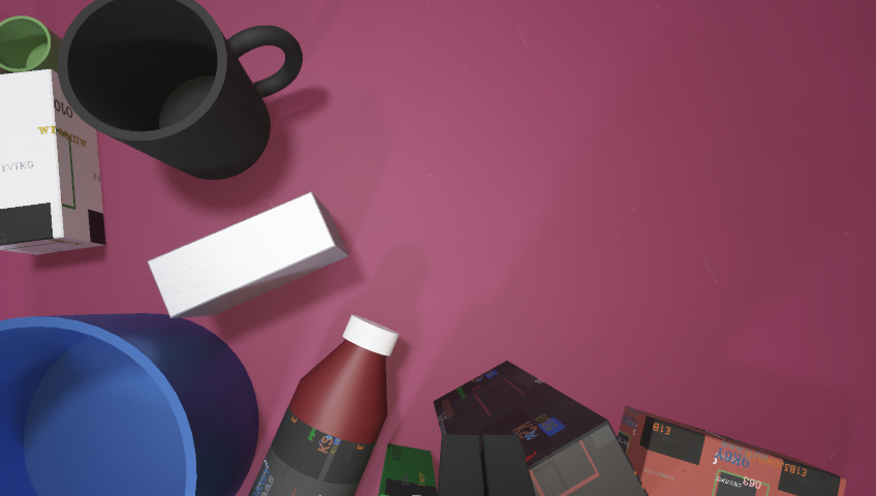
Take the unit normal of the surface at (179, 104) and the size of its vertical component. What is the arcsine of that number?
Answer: 90 degrees
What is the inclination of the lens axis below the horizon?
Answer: 83 degrees
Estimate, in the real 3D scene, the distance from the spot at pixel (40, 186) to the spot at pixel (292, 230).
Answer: 14.6 cm
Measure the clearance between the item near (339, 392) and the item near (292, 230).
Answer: 3.6 cm
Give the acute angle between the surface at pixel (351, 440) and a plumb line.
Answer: 59 degrees
